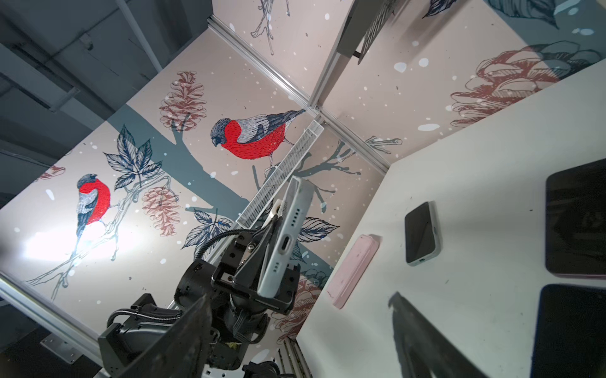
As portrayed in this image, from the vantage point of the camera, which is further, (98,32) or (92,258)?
(98,32)

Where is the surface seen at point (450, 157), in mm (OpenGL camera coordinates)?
(391, 71, -556)

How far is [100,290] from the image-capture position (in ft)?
2.14

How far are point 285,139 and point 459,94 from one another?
0.58 m

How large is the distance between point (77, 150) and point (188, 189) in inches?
14.56

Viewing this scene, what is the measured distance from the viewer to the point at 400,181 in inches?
28.57

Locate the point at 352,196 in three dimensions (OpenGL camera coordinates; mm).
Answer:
(216, -38, -900)

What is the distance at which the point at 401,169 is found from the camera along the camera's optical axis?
76.8 centimetres

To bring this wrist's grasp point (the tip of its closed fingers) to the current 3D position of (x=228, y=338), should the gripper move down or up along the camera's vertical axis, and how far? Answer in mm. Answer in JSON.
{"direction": "down", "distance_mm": 156}

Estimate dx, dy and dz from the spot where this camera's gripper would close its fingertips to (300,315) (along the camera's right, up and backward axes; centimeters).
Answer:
(-0.5, -38.4, -67.4)

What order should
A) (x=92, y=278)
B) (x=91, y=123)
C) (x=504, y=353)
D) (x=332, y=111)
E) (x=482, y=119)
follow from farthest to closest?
1. (x=91, y=123)
2. (x=332, y=111)
3. (x=92, y=278)
4. (x=482, y=119)
5. (x=504, y=353)

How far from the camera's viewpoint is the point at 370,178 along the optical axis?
3.059ft

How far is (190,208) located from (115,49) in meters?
3.00

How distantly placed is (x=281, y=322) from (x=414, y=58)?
0.87m

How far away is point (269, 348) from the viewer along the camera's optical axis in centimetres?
73.0

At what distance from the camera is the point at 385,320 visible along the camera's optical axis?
414mm

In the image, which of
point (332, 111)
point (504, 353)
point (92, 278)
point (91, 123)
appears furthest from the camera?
point (91, 123)

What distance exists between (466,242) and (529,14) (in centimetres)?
40.3

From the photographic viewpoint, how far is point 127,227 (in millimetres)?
702

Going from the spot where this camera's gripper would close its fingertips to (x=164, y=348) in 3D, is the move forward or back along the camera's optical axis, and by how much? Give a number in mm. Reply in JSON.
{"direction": "back", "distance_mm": 29}

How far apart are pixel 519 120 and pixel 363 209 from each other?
54.6cm

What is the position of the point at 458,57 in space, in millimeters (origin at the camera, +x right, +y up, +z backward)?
(368, 282, -498)

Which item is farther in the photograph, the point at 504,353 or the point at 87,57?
the point at 87,57

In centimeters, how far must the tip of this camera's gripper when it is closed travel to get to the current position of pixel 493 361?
29.9

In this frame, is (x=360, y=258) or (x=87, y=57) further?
(x=87, y=57)

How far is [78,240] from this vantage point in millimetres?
664

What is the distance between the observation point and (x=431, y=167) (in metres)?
0.61
